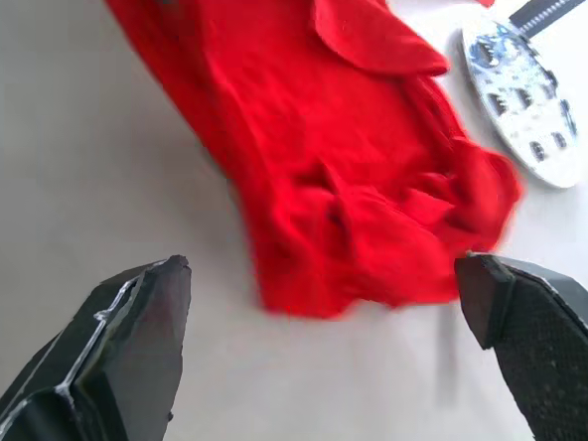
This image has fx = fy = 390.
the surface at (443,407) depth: 20.8 cm
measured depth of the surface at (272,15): 24.0 cm
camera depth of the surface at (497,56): 38.4 cm
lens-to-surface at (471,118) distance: 32.9 cm
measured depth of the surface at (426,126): 28.9 cm
